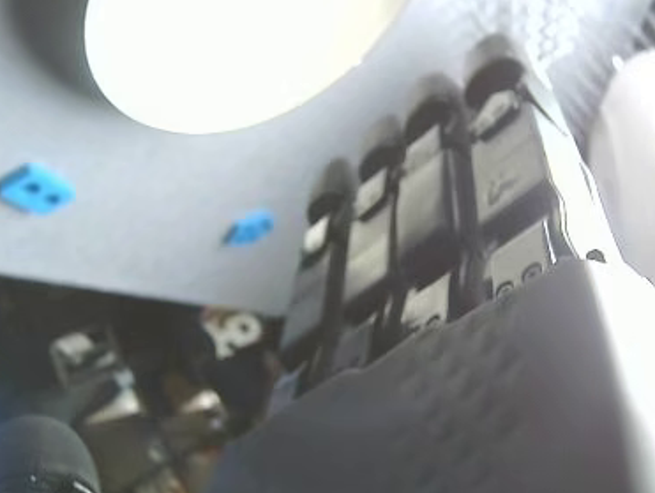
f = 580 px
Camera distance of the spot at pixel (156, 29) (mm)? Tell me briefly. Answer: 310 mm, roughly.
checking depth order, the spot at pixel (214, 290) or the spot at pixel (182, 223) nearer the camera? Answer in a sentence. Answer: The spot at pixel (182, 223) is closer.
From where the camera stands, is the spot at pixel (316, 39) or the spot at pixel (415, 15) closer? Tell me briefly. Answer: Looks like the spot at pixel (316, 39).
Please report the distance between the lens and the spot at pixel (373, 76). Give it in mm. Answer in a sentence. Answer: Its depth is about 471 mm.
